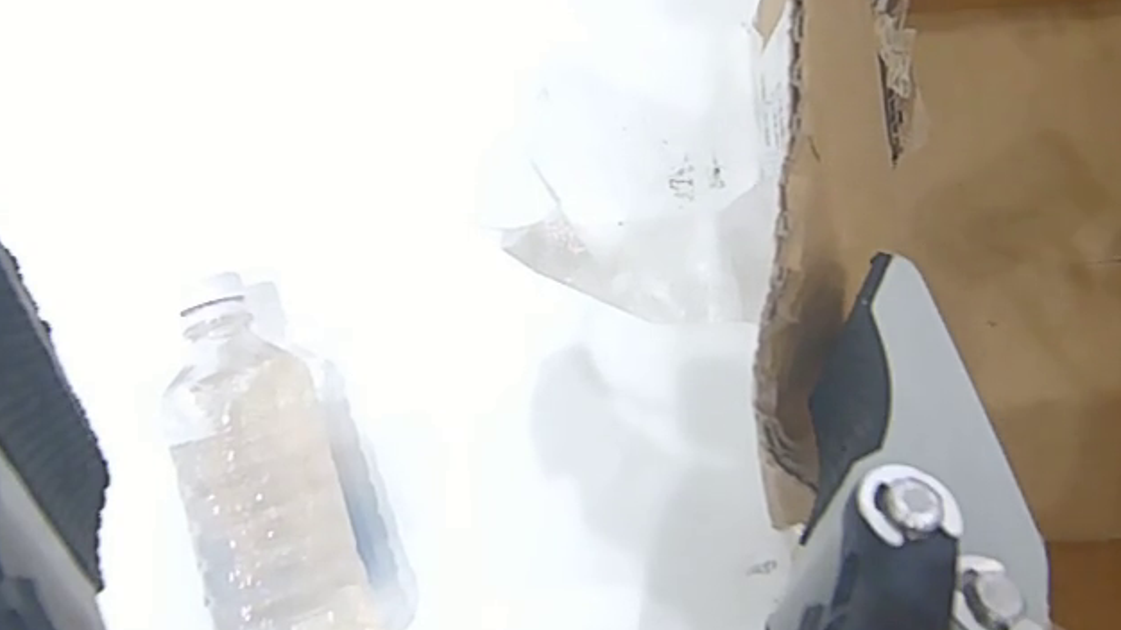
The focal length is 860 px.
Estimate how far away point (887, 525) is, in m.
0.084
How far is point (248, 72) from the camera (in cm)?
42.3
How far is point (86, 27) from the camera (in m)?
0.442
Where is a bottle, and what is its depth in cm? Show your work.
Location: (296, 616)
Opposite edges: (187, 517), (338, 475)
Size in pixels = √((338 − 187)² + (517 − 475)²) = 157 px
Actual size ≈ 6.6 cm
Distance from the camera = focal length × actual size / size in pixels = 860 × 6.6 / 157 = 36.2 cm
